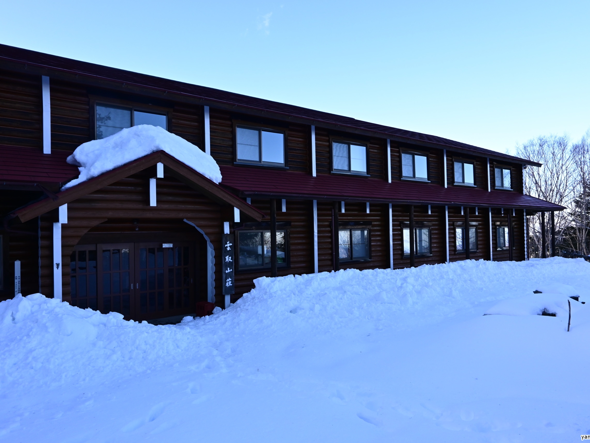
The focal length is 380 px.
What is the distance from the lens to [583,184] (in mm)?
32999

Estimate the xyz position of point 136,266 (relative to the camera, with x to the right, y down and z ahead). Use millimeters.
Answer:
(-4164, 1191, 10097)

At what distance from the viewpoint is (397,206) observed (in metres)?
16.1

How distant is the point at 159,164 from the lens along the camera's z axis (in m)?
8.99

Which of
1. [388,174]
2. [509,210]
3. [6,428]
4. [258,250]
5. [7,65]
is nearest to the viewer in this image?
[6,428]

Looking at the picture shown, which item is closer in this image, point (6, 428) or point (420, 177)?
point (6, 428)

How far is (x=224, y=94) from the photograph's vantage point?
14.9 meters

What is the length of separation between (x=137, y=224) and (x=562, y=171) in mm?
38824

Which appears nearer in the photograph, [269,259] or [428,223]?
[269,259]

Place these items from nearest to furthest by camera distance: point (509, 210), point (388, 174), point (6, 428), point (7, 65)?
1. point (6, 428)
2. point (7, 65)
3. point (388, 174)
4. point (509, 210)

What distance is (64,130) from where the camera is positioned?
9859 mm

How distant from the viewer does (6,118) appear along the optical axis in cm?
917

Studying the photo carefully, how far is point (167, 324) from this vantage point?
383 inches

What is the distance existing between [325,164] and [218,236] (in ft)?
19.2

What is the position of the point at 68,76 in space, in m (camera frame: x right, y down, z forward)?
(-5.49, -3.52, 9.39)

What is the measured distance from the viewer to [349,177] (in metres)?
15.1

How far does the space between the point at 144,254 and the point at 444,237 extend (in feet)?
43.1

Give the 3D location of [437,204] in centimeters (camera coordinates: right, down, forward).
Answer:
(582, -70, 1531)

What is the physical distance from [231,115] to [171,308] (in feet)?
20.6

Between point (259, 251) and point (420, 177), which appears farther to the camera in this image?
point (420, 177)

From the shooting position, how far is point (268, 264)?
12.5 metres

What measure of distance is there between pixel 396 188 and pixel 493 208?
7580mm

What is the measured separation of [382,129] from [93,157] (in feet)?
43.9
